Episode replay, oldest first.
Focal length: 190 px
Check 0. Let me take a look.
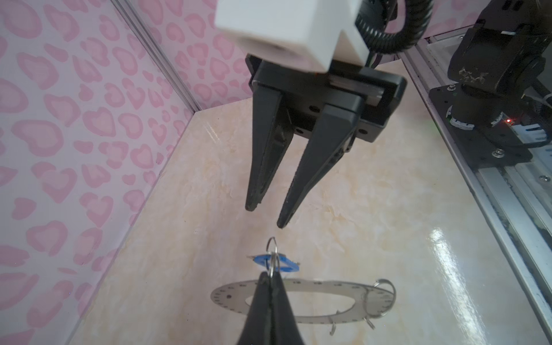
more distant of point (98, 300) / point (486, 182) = Point (98, 300)
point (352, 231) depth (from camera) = 32 centimetres
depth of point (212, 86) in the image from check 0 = 74 centimetres
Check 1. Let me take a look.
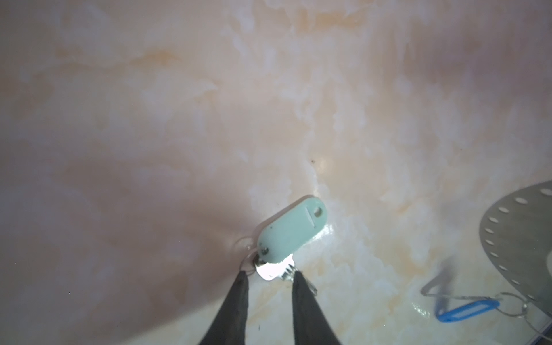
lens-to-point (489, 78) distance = 17 centimetres
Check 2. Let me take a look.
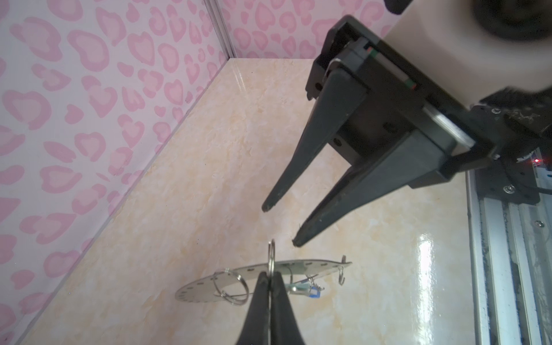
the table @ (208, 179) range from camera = 48 centimetres
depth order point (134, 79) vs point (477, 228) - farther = Point (134, 79)
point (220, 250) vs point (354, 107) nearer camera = Point (354, 107)
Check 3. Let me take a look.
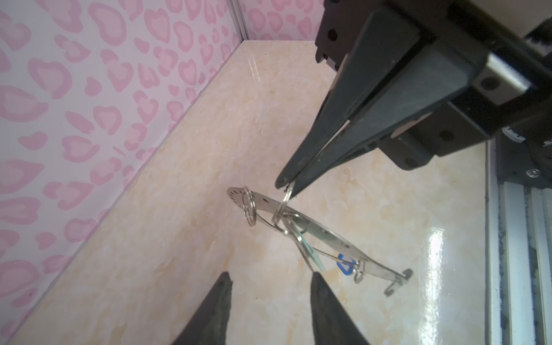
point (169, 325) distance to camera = 33 centimetres
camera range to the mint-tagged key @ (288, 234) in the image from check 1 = 12 centimetres
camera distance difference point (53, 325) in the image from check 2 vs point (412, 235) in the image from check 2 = 6 centimetres
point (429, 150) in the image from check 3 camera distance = 11 centimetres
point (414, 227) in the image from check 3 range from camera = 31 centimetres
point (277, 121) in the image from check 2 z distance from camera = 53 centimetres
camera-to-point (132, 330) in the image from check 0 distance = 35 centimetres
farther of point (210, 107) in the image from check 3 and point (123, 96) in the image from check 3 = Point (210, 107) in the image from check 3
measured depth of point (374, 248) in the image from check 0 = 29 centimetres
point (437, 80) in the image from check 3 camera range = 7 centimetres
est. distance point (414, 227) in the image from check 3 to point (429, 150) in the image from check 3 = 26 centimetres
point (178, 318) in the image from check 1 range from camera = 10 centimetres
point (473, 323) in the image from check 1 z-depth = 20 centimetres
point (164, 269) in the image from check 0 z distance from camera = 40 centimetres
